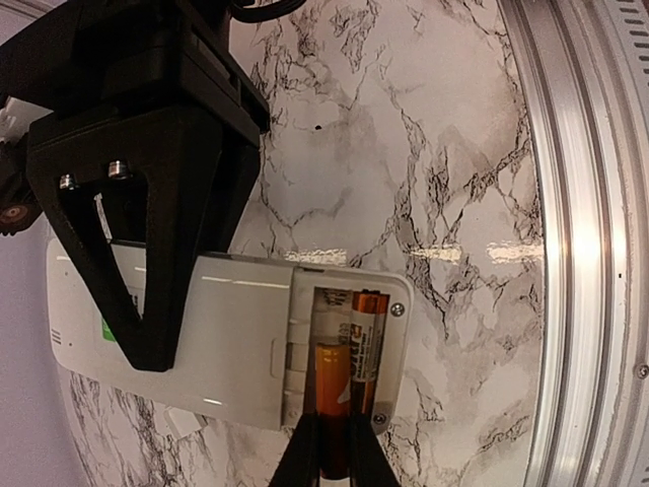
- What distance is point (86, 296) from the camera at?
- 100 millimeters
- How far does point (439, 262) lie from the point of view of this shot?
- 214 millimeters
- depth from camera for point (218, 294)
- 96 millimeters
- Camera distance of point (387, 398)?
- 97 millimeters
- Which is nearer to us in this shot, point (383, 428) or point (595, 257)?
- point (383, 428)
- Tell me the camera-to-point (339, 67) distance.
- 243 millimeters
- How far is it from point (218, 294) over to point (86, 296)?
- 55 millimeters
